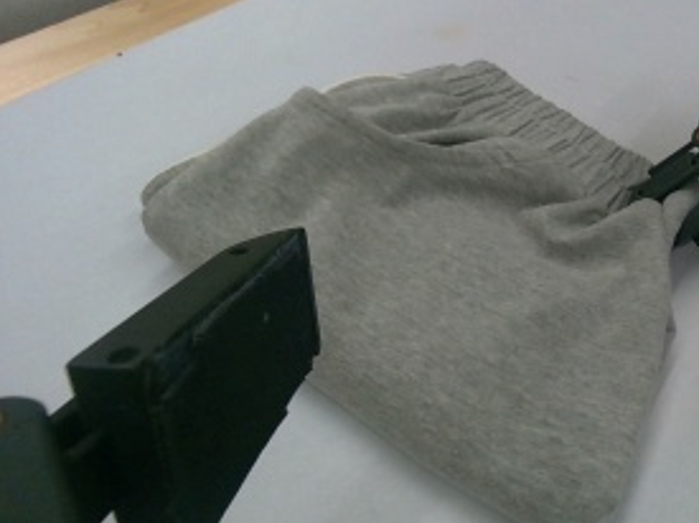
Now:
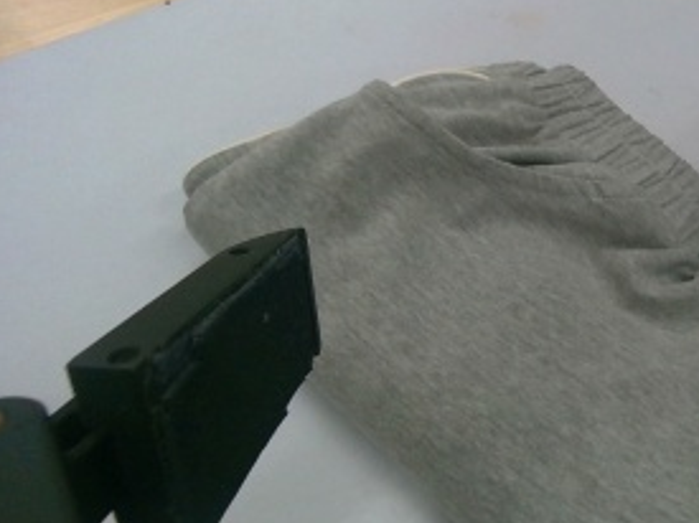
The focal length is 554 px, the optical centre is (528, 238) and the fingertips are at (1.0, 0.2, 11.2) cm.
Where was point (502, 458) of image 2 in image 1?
[435, 384]
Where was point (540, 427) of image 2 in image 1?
[468, 357]
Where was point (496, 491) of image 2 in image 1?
[432, 412]
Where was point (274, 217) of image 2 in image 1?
[223, 213]
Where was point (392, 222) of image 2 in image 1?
[328, 206]
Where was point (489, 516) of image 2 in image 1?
[428, 435]
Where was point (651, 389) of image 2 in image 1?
[566, 315]
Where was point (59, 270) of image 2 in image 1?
[37, 287]
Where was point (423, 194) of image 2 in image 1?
[354, 180]
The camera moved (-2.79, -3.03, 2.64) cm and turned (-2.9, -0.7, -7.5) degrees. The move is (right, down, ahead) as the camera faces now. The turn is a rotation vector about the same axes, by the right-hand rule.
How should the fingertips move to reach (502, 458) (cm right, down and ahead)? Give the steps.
Same point in image 1: (435, 384)
Lens distortion: small
With the camera's turn undone = (435, 384) rotated by (2.9, 0.7, 7.5) degrees = (427, 341)
Disparity in y = 341 − 458 = -117 px
Pixels from centre = 341 − 238 = 103 px
Depth = (focal length × move down − pixels from centre × move ahead) / disparity = (554 × (-3.03) − 103 × 2.64) / (-117) = (-1678.62 − 271.92) / (-117) = -1950.54 / (-117) = 16.7 cm
Right of the camera = (x − centre x) × depth / focal length = (502 − 528) × 16.7 / 554 = -0.8 cm
Down from the camera = (y − centre y) × depth / focal length = (458 − 238) × 16.7 / 554 = 6.6 cm
Offset = (right, down, depth) − fingertips = (-0.8, 6.6, 16.7) − (1.0, 0.2, 11.2) = (-1.8, 6.4, 5.5) cm
Is that point where the fingertips would close? no
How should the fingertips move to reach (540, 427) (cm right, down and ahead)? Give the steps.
Same point in image 1: (468, 357)
Lens distortion: small
With the camera's turn undone = (468, 357) rotated by (2.9, 0.7, 7.5) degrees = (462, 320)
Disparity in y = 320 − 427 = -107 px
Pixels from centre = 320 − 238 = 82 px
Depth = (focal length × move down − pixels from centre × move ahead) / disparity = (554 × (-3.03) − 82 × 2.64) / (-107) = (-1678.62 − 216.48) / (-107) = -1895.1 / (-107) = 17.7 cm
Right of the camera = (x − centre x) × depth / focal length = (540 − 528) × 17.7 / 554 = 0.4 cm
Down from the camera = (y − centre y) × depth / focal length = (427 − 238) × 17.7 / 554 = 6.0 cm
Offset = (right, down, depth) − fingertips = (0.4, 6.0, 17.7) − (1.0, 0.2, 11.2) = (-0.6, 5.8, 6.5) cm
Is that point where the fingertips would close? no
